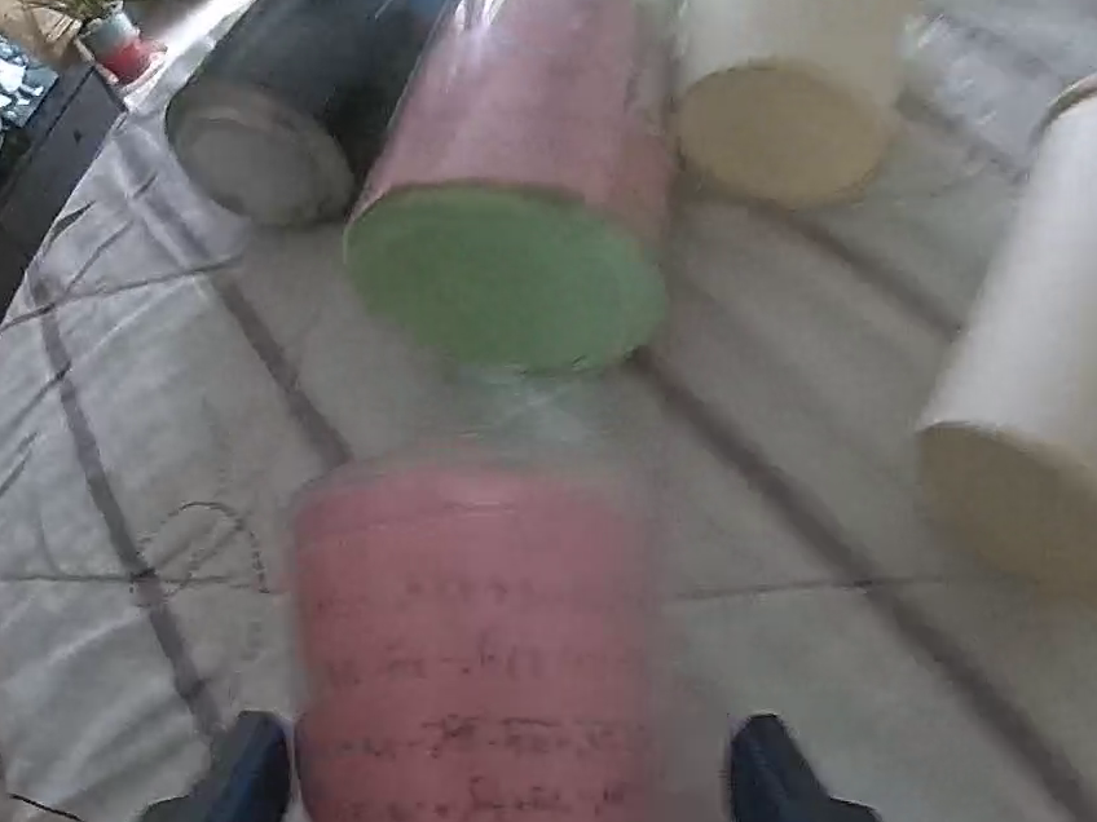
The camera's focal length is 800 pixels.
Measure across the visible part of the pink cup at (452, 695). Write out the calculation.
True size ~ 4.8 cm
Opposite edges: (300, 705), (654, 684)
Apparent size = sqrt((654 - 300)**2 + (705 - 684)**2) = 355 px
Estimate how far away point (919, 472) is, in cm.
13.3
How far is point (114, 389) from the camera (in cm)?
21.7
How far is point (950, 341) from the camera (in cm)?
15.5
